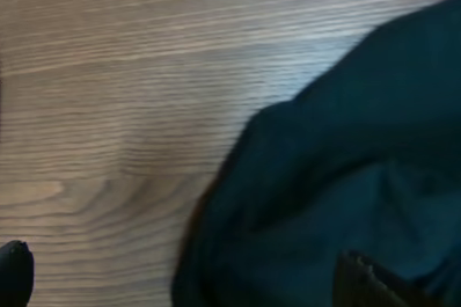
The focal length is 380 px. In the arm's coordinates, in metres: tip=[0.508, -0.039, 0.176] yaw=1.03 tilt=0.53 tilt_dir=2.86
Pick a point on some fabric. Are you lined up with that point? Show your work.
Fabric: pixel (394, 167)
Spot straight below the gripper: (219, 192)
Error right in the image ≈ 0.115 m
Error up in the image ≈ 0.020 m
Image right, in the arm's axes = (cos(yaw), sin(yaw)) = (cos(1.03), sin(1.03)) = (0.515, 0.857)
Image up, in the arm's axes = (-sin(yaw), cos(yaw)) = (-0.857, 0.515)
Move = error right * image right + error up * image up = 0.115 * (0.515, 0.857) + 0.020 * (-0.857, 0.515) = (0.042, 0.109) m
Target = tip + move = (0.508, -0.039) + (0.042, 0.109) = (0.550, 0.070) m
Distance to move = sqrt(0.042^2 + 0.109^2) = 0.117 m
Lined up (within 0.02 m)? 0.117 >= 0.02, so no
